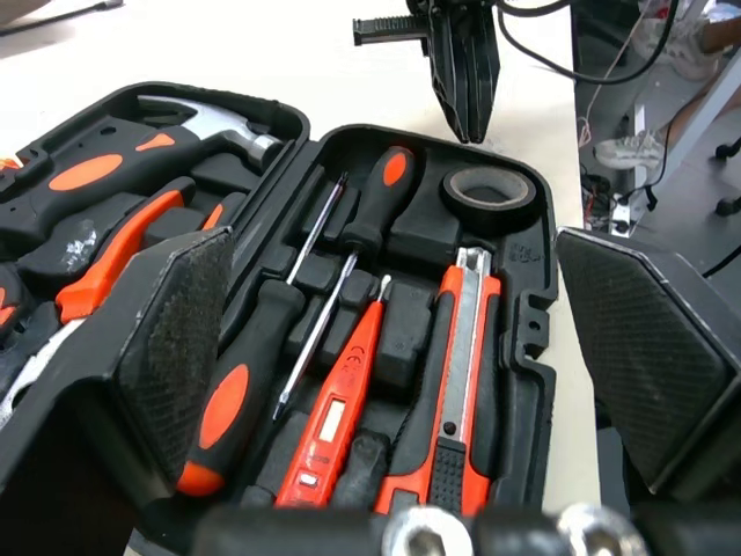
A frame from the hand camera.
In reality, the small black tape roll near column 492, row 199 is 50 mm wide.
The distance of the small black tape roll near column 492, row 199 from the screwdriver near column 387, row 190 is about 63 mm.
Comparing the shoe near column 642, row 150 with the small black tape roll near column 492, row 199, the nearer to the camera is the small black tape roll.
